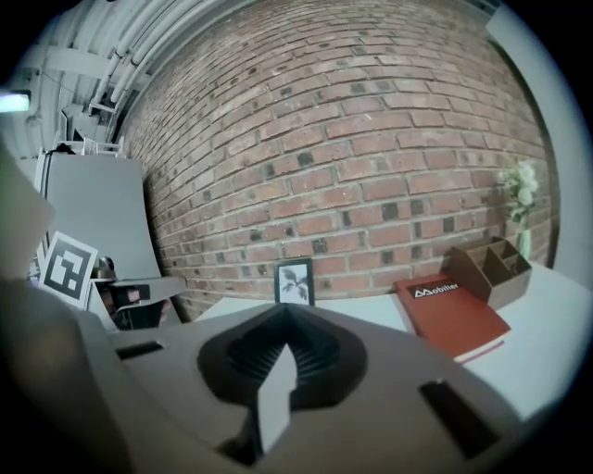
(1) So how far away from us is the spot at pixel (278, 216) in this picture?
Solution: around 37.9 centimetres
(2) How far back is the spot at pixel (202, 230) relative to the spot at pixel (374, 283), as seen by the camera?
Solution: around 13.9 centimetres
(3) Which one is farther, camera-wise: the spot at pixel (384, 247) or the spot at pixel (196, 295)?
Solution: the spot at pixel (196, 295)
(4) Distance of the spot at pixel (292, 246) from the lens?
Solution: around 38.6 centimetres
